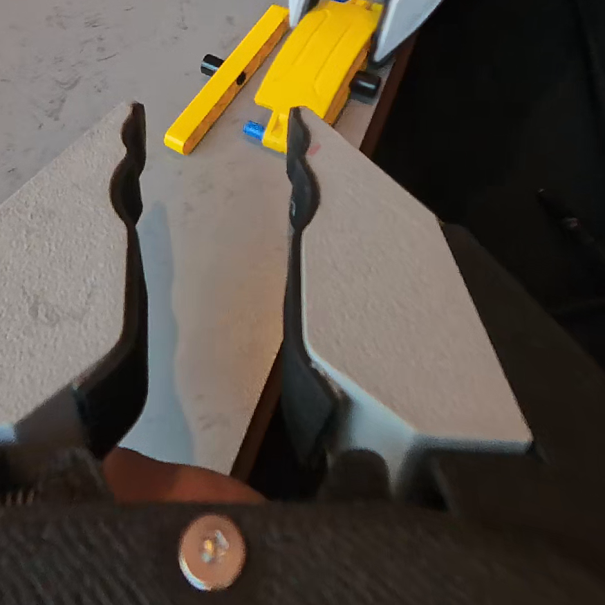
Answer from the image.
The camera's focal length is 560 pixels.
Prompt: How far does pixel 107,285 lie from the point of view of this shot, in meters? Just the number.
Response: 0.080

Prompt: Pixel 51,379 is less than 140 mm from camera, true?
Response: yep

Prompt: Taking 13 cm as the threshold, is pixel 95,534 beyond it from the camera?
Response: nope

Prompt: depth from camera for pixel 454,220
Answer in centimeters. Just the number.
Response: 26.8

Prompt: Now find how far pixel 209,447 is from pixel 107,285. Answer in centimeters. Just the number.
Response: 7.9

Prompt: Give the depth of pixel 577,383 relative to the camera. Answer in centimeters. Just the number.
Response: 7.9

